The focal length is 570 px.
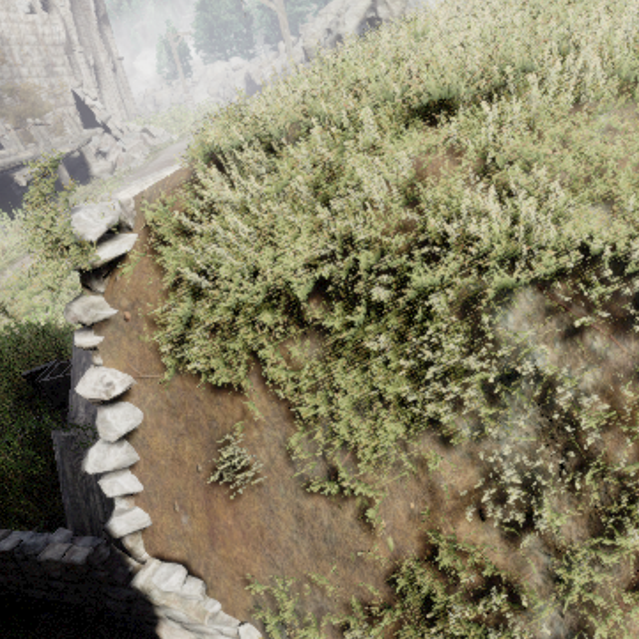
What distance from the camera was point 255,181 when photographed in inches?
134

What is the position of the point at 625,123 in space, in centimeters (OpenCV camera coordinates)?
(155, -98, 285)

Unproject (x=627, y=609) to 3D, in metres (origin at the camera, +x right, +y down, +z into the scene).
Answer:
(1.50, 1.41, 2.43)

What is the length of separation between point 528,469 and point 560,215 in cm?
127

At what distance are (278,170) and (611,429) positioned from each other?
7.77ft

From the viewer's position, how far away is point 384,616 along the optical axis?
3003 millimetres

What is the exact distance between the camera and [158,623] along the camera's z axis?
4.21 metres

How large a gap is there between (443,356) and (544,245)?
723 millimetres

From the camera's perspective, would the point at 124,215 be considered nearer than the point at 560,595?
No

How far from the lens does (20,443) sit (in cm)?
657

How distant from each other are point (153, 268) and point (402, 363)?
1.77 metres

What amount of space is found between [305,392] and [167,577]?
1.82 metres

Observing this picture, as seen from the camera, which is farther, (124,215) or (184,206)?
(124,215)

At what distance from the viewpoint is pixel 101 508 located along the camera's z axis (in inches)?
216

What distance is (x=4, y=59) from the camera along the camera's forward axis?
91.5 feet

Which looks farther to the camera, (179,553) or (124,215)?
(179,553)

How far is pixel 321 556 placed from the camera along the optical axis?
336 centimetres

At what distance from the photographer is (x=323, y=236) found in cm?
313

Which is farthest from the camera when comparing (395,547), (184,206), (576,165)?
(184,206)

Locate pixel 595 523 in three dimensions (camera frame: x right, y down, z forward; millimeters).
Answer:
(1367, 1003, 2542)

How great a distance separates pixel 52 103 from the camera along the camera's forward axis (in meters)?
30.0

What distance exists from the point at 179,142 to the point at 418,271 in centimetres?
2527

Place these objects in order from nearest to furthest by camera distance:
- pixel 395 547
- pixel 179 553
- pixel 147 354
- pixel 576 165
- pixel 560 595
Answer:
pixel 560 595 → pixel 576 165 → pixel 395 547 → pixel 147 354 → pixel 179 553
